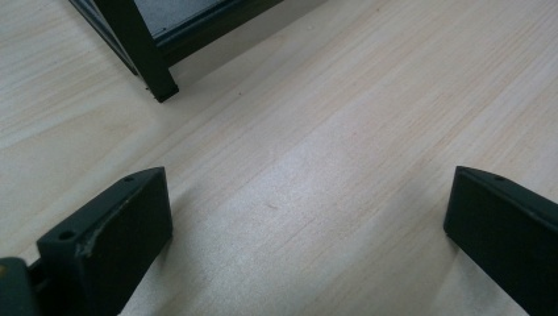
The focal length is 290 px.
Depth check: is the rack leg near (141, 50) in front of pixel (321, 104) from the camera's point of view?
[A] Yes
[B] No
[A] Yes

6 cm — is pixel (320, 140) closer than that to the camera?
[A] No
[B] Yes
[A] No

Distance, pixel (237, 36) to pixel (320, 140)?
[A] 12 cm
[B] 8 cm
[B] 8 cm

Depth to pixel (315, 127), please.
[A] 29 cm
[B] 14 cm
[B] 14 cm

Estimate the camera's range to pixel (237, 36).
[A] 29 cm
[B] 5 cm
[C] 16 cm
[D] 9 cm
[C] 16 cm

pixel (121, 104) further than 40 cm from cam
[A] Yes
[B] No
[B] No

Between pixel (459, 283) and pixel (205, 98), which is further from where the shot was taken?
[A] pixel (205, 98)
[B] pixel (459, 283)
[A] pixel (205, 98)

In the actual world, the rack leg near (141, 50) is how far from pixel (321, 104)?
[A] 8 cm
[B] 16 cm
[A] 8 cm

